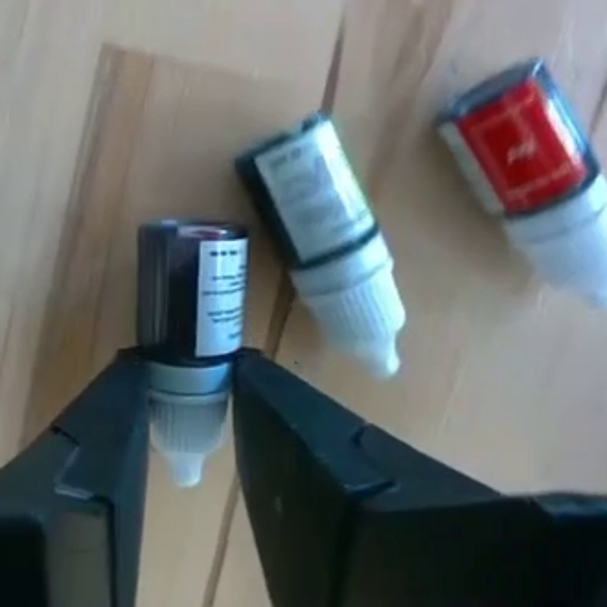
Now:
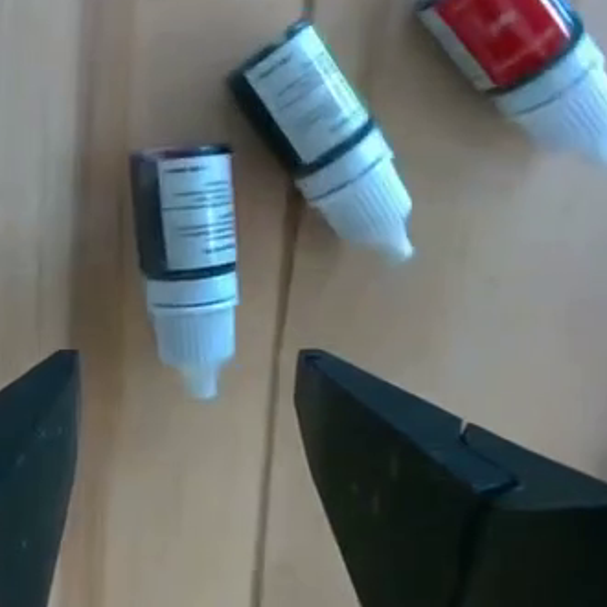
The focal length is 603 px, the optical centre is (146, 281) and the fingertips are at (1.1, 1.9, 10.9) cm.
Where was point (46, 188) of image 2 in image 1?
[31, 241]
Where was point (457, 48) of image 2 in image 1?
[472, 168]
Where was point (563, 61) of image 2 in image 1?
[576, 199]
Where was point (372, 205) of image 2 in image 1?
[365, 313]
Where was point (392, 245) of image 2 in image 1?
[379, 358]
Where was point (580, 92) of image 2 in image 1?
[588, 232]
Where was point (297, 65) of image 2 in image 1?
[309, 159]
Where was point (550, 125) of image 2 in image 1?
[555, 260]
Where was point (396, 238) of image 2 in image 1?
[384, 351]
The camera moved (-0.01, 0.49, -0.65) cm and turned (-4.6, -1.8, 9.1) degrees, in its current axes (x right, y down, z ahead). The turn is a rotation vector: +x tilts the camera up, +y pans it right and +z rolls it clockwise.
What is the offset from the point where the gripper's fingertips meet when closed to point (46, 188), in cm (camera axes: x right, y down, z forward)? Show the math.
In image 1: (31, 241)
Lens distortion: small
Without the rotation = (31, 241) rotated by (4.6, 1.8, -9.1) degrees = (41, 210)
Shift in y = 210 - 188 = 22 px
Pixels from centre = 210 - 281 = -71 px
Depth = (focal length * move down - pixels from centre * move ahead) / shift = (603 * 0.49 - (-71) * (-0.65)) / 22 = (295.47 - 46.15) / 22 = 249.32 / 22 = 11.3 cm
Right of the camera = (x - centre x) * depth / focal length = (46 - 146) * 11.3 / 603 = -1.9 cm
Down from the camera = (y - centre y) * depth / focal length = (188 - 281) * 11.3 / 603 = -1.7 cm
From the fingertips = (right, down, depth) - fingertips = (-1.9, -1.7, 11.3) - (1.1, 1.9, 10.9) = (-3.0, -3.6, 0.4) cm
Would the fingertips close on that exact spot? no
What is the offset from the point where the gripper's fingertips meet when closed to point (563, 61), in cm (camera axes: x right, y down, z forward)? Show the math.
In image 1: (576, 199)
Lens distortion: small
Without the rotation = (576, 199) rotated by (4.6, 1.8, -9.1) degrees = (591, 75)
Shift in x = 591 - 563 = 28 px
Pixels from centre = 591 - 146 = 445 px
Depth = (focal length * move right - pixels from centre * move ahead) / shift = (603 * (-0.01) - 445 * (-0.65)) / 28 = (-6.03 - (-289.25)) / 28 = 283.22 / 28 = 10.1 cm
Right of the camera = (x - centre x) * depth / focal length = (563 - 146) * 10.1 / 603 = 7.0 cm
Down from the camera = (y - centre y) * depth / focal length = (61 - 281) * 10.1 / 603 = -3.7 cm
From the fingertips = (right, down, depth) - fingertips = (7.0, -3.7, 10.1) - (1.1, 1.9, 10.9) = (5.9, -5.6, -0.8) cm
Would the fingertips close on that exact spot? no
